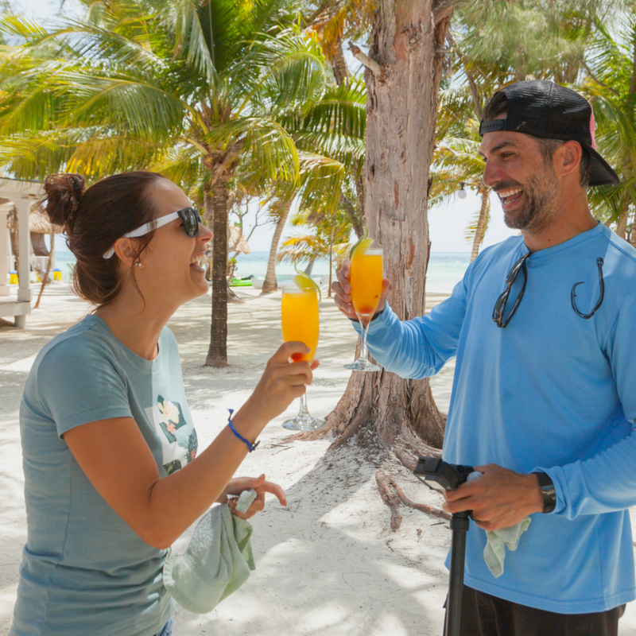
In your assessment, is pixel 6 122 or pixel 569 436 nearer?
pixel 569 436

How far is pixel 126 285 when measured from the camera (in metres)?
1.46

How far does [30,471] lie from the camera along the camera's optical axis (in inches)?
50.2

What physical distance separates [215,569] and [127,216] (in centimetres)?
92

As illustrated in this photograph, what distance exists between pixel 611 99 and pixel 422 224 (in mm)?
8703

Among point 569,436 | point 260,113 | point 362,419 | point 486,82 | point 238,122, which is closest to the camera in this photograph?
point 569,436

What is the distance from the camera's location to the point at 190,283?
4.94 ft

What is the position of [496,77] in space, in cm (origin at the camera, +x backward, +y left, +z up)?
(-1136, -360, 486)

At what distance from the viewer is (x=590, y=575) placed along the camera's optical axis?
138cm

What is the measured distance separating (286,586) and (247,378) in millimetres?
5285

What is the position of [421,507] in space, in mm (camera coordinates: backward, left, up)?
(-3789, -699, -1277)

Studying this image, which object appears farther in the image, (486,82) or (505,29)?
(486,82)

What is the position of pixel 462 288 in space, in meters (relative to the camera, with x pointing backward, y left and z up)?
(-1.95, -0.50, 0.10)

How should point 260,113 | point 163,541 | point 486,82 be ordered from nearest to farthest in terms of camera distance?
point 163,541, point 260,113, point 486,82

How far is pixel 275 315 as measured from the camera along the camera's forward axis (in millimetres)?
16094

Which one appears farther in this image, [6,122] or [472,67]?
[472,67]

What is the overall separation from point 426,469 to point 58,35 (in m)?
8.78

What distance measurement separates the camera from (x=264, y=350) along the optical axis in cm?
1059

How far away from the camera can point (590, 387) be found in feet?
4.55

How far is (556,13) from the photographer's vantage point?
5.12m

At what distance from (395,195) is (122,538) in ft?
11.5

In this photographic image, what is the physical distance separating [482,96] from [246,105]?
23.5 ft

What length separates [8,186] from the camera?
36.8 feet
